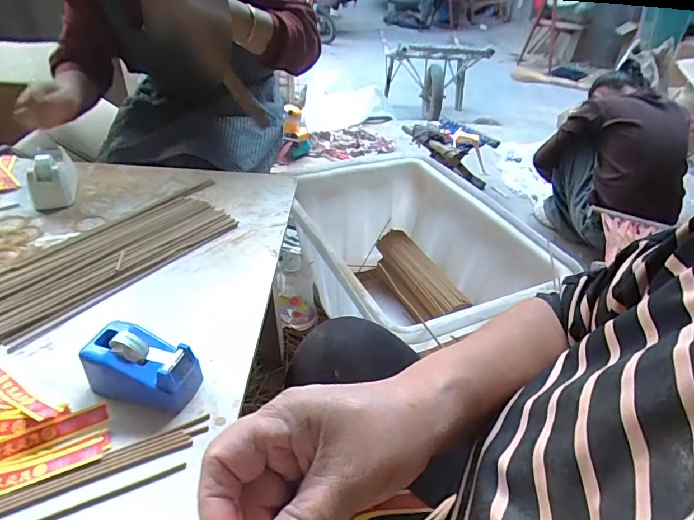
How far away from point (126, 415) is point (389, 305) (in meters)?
0.792

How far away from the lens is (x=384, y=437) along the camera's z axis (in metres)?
0.199

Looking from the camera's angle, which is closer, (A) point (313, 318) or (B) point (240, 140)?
(B) point (240, 140)

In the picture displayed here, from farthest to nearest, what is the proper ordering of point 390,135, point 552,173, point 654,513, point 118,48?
point 390,135 → point 552,173 → point 118,48 → point 654,513

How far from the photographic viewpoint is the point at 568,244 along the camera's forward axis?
54.55 inches

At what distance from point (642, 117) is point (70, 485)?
1512 millimetres

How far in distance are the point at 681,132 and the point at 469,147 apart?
0.588m

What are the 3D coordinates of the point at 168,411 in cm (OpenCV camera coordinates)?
(-16.7, 14.1, 41.7)

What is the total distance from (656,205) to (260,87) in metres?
1.101

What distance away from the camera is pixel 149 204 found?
0.700 meters

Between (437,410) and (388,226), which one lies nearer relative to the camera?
(437,410)

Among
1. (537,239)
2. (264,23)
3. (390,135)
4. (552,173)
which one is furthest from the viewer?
(390,135)

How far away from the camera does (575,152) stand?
1284 mm

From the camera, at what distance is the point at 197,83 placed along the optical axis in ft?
2.968

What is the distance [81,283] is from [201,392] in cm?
23.8

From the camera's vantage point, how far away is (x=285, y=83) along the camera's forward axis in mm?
1956

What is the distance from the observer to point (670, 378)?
0.166 metres

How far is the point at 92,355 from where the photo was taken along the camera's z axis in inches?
16.08

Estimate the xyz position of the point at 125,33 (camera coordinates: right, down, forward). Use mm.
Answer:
(-479, -490, 968)

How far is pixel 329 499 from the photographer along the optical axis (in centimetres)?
18.5

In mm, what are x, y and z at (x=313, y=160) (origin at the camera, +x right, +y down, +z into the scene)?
(-133, -390, 1757)

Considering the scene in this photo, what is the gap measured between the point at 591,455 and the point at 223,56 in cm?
84.0

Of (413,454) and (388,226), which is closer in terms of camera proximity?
(413,454)
